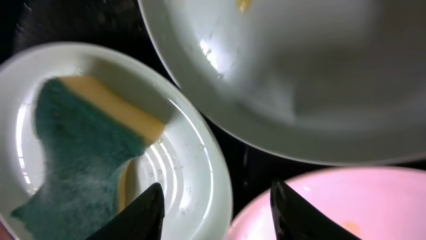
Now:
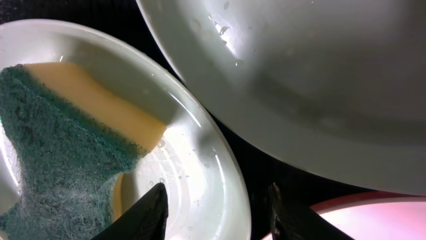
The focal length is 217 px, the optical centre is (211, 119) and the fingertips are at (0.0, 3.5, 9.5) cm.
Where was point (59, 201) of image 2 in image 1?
[77, 187]
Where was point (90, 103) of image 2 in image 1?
[108, 107]
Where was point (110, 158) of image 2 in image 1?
[123, 147]
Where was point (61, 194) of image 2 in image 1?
[79, 180]
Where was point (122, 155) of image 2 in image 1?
[133, 144]
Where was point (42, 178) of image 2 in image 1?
[67, 166]
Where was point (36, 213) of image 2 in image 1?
[57, 199]
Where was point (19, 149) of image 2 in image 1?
[49, 142]
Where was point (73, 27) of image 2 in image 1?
[96, 48]
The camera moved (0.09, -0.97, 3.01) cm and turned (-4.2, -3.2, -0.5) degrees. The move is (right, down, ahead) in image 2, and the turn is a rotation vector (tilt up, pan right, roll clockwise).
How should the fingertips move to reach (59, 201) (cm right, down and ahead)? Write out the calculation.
Same point in image 1: (77, 187)
Lens distortion: small
Corrected for the turn = (77, 187) rotated by (4.2, 3.2, 0.5) degrees = (95, 167)
Shift in x = 95 − 59 = 36 px
Pixels from centre = 95 − 211 = -116 px
Depth = (focal length × move right − pixels from centre × move ahead) / shift = (217 × 0.09 − (-116) × 3.01) / 36 = (19.53 − (-349.16)) / 36 = 368.69 / 36 = 10.2 cm
Right of the camera = (x − centre x) × depth / focal length = (59 − 211) × 10.2 / 217 = -7.1 cm
Down from the camera = (y − centre y) × depth / focal length = (201 − 119) × 10.2 / 217 = 3.9 cm
From the fingertips = (right, down, depth) − fingertips = (-7.1, 3.9, 10.2) − (0.0, 3.5, 9.5) = (-7.1, 0.4, 0.7) cm
Is that point where the fingertips would close? no
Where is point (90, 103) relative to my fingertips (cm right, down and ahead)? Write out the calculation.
Same point in image 1: (108, 107)
Lens distortion: small
Corrected for the turn = (108, 107) rotated by (4.2, 3.2, 0.5) degrees = (122, 91)
Shift in x = 122 − 90 = 32 px
Pixels from centre = 122 − 211 = -89 px
Depth = (focal length × move right − pixels from centre × move ahead) / shift = (217 × 0.09 − (-89) × 3.01) / 32 = (19.53 − (-267.89)) / 32 = 287.42 / 32 = 9.0 cm
Right of the camera = (x − centre x) × depth / focal length = (90 − 211) × 9.0 / 217 = -5.0 cm
Down from the camera = (y − centre y) × depth / focal length = (103 − 119) × 9.0 / 217 = -0.7 cm
From the fingertips = (right, down, depth) − fingertips = (-5.0, -0.7, 9.0) − (0.0, 3.5, 9.5) = (-5.0, -4.2, -0.5) cm
Is that point where the fingertips would close? no
